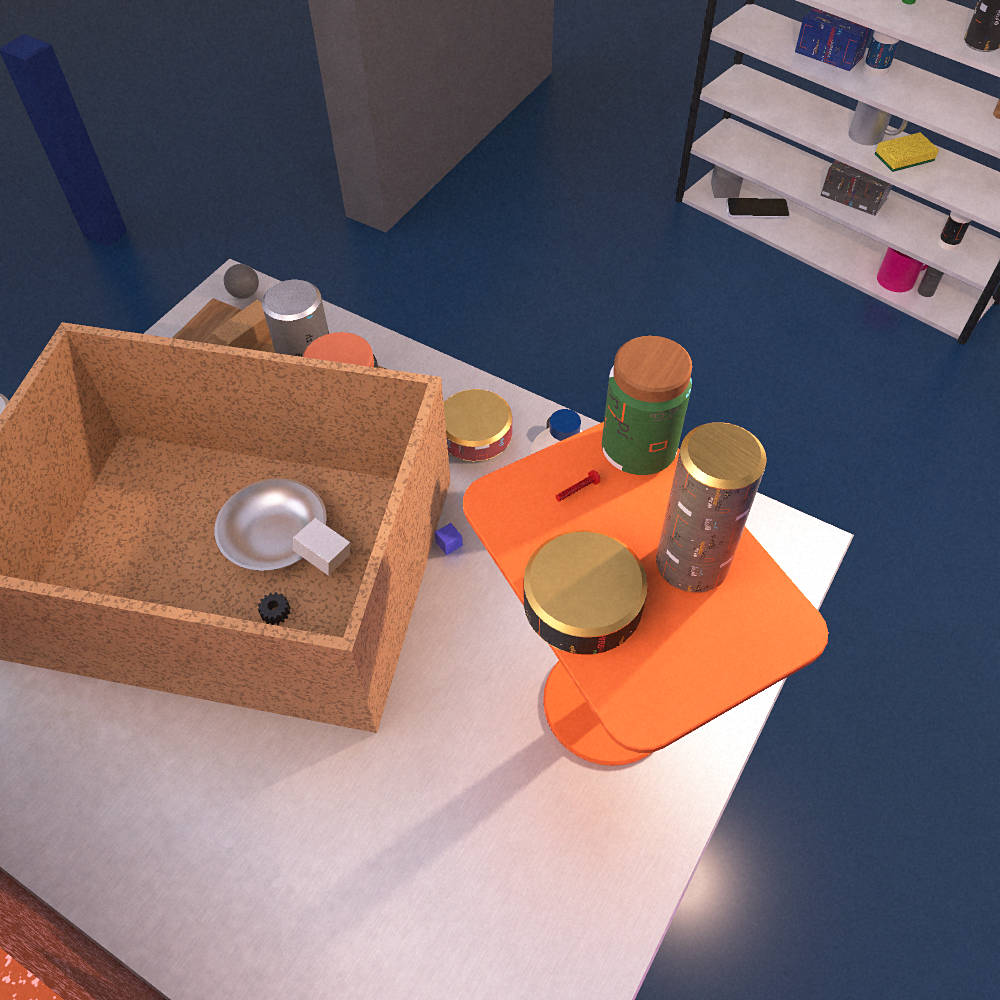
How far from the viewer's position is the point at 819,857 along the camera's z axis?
147.0 cm

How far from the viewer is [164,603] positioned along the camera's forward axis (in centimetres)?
97.4

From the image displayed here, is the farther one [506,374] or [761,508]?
[506,374]

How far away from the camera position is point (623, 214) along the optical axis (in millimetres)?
2375

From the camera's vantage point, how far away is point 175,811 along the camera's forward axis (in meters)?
0.854

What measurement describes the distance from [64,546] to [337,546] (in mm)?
308

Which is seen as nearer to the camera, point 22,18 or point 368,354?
point 368,354

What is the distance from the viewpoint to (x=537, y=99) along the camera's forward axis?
8.768 feet

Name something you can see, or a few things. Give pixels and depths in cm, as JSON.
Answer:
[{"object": "can", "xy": [477, 424], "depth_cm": 106.6}, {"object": "cube", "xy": [448, 538], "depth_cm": 99.5}]

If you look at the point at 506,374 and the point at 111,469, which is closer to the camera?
the point at 111,469

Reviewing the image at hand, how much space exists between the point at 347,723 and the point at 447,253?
1.623 metres

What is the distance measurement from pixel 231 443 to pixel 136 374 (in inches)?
4.97

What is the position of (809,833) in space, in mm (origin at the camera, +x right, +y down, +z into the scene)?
(485, 522, 1492)

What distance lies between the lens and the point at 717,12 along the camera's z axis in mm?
2933

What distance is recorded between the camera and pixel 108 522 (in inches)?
40.69

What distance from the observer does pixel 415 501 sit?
900mm

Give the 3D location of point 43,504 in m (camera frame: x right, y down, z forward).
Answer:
(-0.468, 0.005, 0.977)

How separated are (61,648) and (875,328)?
6.043 feet
